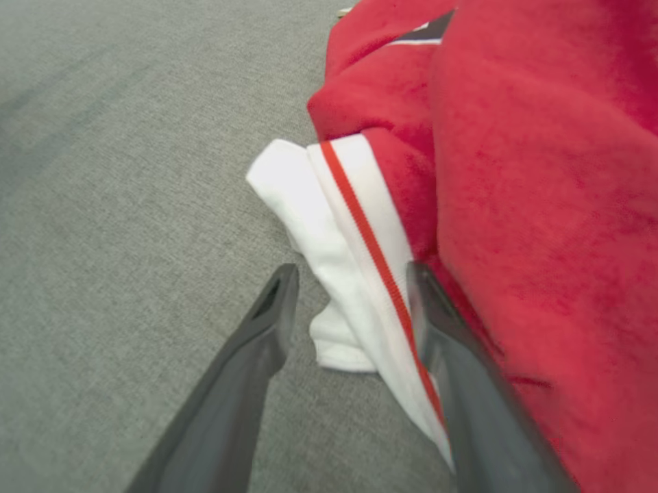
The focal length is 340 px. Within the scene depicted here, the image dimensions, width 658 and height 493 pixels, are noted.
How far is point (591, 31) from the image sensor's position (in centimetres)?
7.0

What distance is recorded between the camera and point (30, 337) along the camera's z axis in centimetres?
12.9

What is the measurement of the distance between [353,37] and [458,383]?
0.478ft

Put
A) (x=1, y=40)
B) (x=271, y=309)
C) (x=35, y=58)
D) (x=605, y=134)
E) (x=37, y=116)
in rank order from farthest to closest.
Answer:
1. (x=1, y=40)
2. (x=35, y=58)
3. (x=37, y=116)
4. (x=271, y=309)
5. (x=605, y=134)

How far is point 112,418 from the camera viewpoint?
0.111 meters

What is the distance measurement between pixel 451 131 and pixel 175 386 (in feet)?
0.371

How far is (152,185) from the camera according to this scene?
15.2cm

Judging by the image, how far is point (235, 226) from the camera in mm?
135

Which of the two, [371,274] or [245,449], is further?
[371,274]

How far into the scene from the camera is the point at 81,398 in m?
0.115

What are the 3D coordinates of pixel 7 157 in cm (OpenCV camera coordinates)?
(-17.2, -4.8, 17.9)

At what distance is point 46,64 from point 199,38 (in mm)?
106

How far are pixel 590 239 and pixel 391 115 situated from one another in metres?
0.065

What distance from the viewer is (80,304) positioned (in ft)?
0.430

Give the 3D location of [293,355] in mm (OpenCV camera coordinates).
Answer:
(-11, 35, 109)

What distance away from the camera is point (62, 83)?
204 mm

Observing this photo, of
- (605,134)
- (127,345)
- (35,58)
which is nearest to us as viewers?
(605,134)

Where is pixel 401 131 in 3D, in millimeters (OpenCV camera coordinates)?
(22, -35, 103)

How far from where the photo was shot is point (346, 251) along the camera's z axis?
0.335 ft

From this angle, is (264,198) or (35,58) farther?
(35,58)

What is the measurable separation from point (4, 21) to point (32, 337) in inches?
12.31

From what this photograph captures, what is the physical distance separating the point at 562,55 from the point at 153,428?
0.151 m

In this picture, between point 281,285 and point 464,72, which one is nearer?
point 464,72
